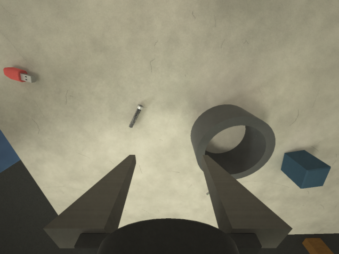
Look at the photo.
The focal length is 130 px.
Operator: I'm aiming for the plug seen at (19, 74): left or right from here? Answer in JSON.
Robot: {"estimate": "left"}
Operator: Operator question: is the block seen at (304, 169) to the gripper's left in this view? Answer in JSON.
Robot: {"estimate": false}
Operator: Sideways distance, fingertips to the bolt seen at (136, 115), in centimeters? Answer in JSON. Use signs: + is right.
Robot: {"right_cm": -4.7}
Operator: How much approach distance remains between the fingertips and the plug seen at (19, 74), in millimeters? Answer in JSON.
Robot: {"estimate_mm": 73}
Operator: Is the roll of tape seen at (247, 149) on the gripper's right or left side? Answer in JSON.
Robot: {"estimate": "right"}
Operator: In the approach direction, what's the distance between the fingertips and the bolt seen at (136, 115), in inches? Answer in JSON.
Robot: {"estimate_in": 3.0}
